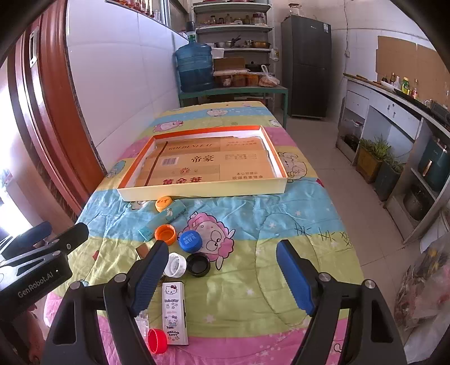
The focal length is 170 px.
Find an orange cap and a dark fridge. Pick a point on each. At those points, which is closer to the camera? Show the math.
Orange cap: at (163, 202), depth ≈ 27.2 cm
Dark fridge: at (299, 65), depth ≈ 150.5 cm
Depths: 27.2 < 150.5
Closer to the camera: orange cap
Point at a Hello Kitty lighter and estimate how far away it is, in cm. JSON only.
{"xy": [174, 319], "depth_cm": 14.3}
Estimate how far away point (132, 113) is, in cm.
50.9
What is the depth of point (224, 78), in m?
1.066
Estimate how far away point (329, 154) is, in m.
1.326
